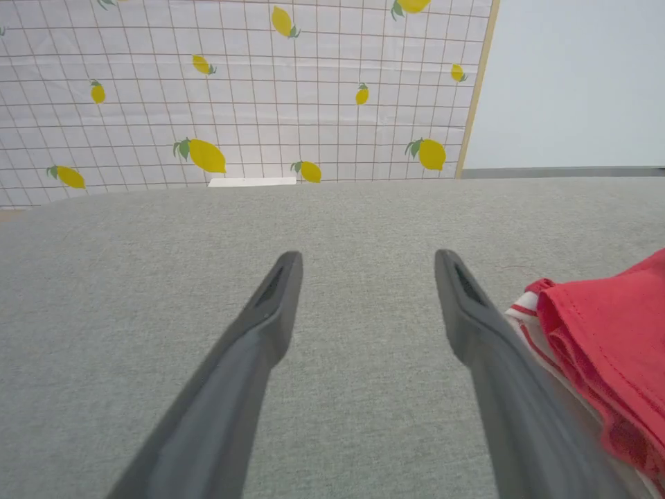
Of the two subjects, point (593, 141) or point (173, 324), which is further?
point (593, 141)

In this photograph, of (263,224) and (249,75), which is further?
(249,75)

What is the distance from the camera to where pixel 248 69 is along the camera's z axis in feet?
2.47

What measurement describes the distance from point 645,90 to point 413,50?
0.91m

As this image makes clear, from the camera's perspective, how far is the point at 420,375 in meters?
0.19

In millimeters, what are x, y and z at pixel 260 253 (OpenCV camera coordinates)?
(-59, 3, 279)

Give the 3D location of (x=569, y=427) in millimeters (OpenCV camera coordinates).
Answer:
(41, 31, 56)

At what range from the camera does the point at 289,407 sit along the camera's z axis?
178 mm

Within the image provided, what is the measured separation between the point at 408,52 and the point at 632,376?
2.610 ft

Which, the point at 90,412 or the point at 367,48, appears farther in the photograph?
the point at 367,48

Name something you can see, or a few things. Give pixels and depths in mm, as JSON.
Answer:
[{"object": "white panel", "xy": [604, 82], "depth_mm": 990}, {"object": "lemon-print grid wall", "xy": [188, 91], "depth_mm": 768}]

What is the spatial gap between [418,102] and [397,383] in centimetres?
80.8

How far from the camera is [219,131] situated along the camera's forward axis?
2.719 ft

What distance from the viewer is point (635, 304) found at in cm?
20.5

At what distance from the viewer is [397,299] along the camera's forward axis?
0.767ft

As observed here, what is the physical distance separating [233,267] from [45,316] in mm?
126

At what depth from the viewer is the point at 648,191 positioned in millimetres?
401

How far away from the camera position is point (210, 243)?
0.29 meters
